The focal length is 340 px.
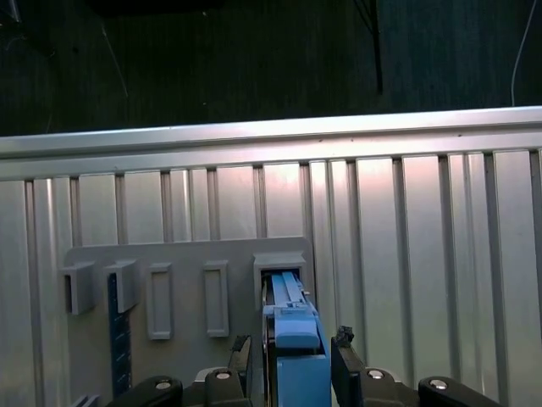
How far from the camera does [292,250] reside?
277mm

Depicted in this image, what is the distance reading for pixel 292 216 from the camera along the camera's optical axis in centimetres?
28.5

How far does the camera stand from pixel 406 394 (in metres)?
0.102

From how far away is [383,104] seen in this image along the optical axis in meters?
1.103

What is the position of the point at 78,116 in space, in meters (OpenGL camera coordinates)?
(-0.643, 0.302, -1.106)

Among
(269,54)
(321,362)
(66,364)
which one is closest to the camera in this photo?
(321,362)

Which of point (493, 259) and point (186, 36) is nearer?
point (493, 259)

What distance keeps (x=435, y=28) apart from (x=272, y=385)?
131.7 cm

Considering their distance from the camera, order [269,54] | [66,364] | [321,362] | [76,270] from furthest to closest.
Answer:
1. [269,54]
2. [66,364]
3. [76,270]
4. [321,362]

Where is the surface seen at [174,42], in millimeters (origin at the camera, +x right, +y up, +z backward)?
(-319, 544, -1101)

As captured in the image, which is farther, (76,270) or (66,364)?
(66,364)

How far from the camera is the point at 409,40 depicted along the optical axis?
111.3cm

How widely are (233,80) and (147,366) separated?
38.82 inches

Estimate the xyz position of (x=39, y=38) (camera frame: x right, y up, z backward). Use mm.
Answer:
(-774, 562, -1106)

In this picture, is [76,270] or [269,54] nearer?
[76,270]

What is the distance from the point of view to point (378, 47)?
3.457ft

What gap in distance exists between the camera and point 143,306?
27.7 centimetres

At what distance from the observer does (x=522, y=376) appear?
284mm

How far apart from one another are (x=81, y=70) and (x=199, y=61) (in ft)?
1.302

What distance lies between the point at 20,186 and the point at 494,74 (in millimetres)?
1356

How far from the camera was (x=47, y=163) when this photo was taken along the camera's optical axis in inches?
11.19

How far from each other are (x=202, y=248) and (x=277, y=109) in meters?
0.894

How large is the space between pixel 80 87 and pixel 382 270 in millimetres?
1190
